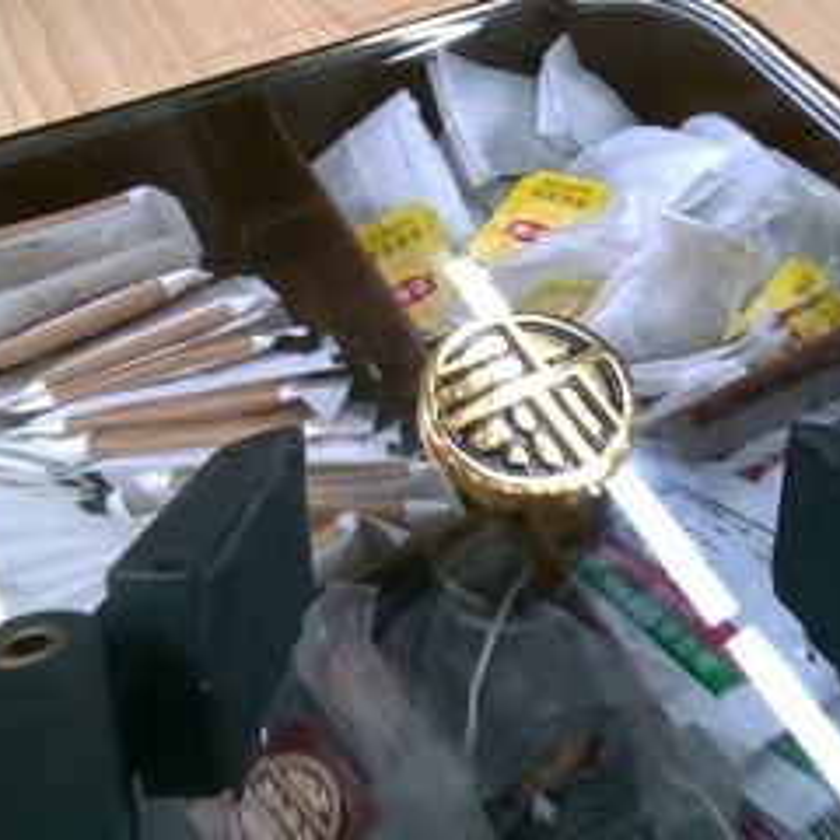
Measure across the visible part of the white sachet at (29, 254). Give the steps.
Real size ≈ 1.3 cm
Endpoints: (21, 220), (35, 278)
Apparent size = √((35 − 21)² + (278 − 220)²) = 60 px
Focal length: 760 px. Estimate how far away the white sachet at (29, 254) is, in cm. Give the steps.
Depth = focal length × real size ÷ apparent size = 760 × 1.3 ÷ 60 = 16.5 cm
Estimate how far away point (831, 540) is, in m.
0.09
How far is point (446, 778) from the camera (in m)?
0.11
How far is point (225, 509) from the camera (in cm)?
7.7
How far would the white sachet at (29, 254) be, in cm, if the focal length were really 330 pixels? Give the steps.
Depth = focal length × real size ÷ apparent size = 330 × 1.3 ÷ 60 = 7.2 cm
